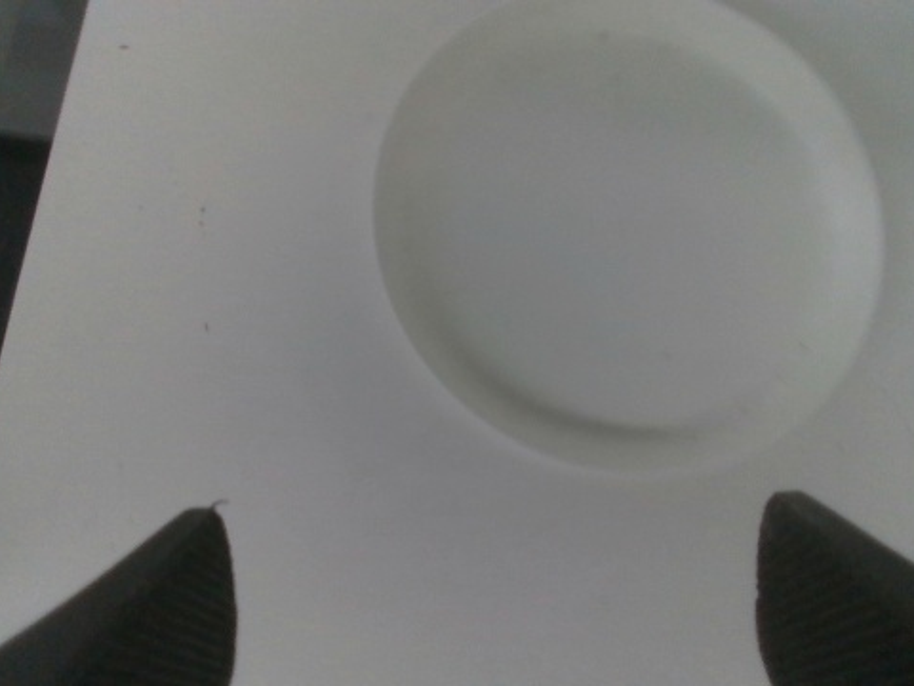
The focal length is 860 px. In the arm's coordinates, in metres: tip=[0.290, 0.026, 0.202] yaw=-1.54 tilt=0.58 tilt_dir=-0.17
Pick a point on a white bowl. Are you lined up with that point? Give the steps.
White bowl: pixel (629, 229)
Going straight down, the gripper lands at: (417, 541)
Error right in the picture ~ 0.084 m
Error up in the picture ~ 0.114 m
Picture right, in the arm's axes = (cos(yaw), sin(yaw)) = (cos(-1.54), sin(-1.54)) = (0.031, -1.000)
Picture up, in the arm's axes = (-sin(yaw), cos(yaw)) = (1.000, 0.031)
Move = error right * picture right + error up * picture up = 0.084 * (0.031, -1.000) + 0.114 * (1.000, 0.031) = (0.117, -0.080) m
Target = tip + move = (0.290, 0.026) + (0.117, -0.080) = (0.407, -0.054) m
Length of the move = sqrt(0.117**2 + (-0.080)**2) = 0.142 m
Lined up (within 0.02 m)? 0.142 >= 0.02, so no
